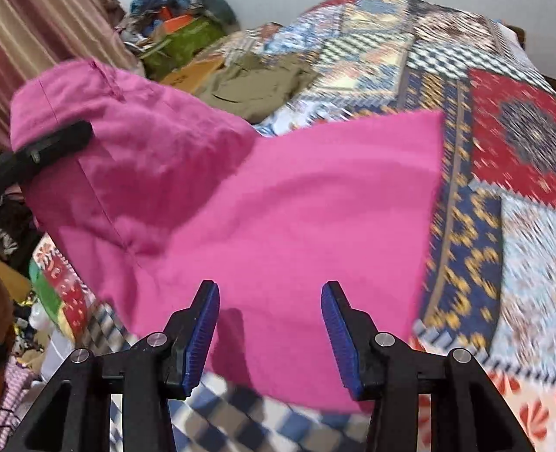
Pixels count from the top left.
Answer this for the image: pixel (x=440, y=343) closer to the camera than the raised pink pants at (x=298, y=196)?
yes
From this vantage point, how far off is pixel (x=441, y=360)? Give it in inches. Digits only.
2.7
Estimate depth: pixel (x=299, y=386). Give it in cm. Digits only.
11.4
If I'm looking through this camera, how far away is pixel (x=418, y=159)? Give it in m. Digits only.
0.184
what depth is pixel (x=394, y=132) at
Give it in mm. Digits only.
203
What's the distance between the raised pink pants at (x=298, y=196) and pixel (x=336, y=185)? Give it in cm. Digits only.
2.8
